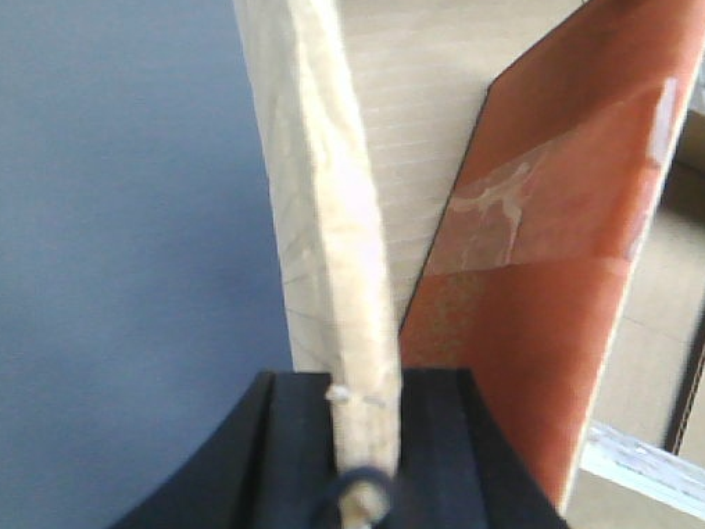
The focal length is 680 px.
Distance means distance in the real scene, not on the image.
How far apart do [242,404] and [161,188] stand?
502 millimetres

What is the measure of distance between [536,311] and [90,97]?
0.550 meters

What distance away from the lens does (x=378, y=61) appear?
28.8 centimetres

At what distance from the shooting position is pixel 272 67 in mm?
111

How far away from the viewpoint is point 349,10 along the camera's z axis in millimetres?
288

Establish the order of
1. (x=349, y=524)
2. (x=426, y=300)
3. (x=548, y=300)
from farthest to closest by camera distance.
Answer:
(x=426, y=300)
(x=548, y=300)
(x=349, y=524)

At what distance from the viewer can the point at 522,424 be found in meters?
0.154

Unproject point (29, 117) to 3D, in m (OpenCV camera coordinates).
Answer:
(-0.279, -0.128, 0.595)

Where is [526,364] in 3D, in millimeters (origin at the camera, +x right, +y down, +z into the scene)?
(40, 23, 160)

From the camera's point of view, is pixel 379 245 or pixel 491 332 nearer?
pixel 379 245

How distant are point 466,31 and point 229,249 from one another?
312 millimetres

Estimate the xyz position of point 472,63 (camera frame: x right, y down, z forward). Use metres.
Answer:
(0.052, -0.087, 0.294)

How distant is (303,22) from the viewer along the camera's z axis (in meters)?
0.092

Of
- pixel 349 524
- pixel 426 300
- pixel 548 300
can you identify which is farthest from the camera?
pixel 426 300

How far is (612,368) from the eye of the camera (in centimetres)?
28.9

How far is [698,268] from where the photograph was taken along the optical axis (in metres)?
0.303

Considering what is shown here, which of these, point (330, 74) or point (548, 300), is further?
point (548, 300)

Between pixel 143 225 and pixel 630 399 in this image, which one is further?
pixel 143 225

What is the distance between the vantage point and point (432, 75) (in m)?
0.290

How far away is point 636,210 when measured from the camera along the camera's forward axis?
0.147 m

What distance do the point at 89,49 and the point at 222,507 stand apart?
0.645 meters

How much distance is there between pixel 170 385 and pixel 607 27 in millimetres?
400

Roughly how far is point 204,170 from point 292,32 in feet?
1.670
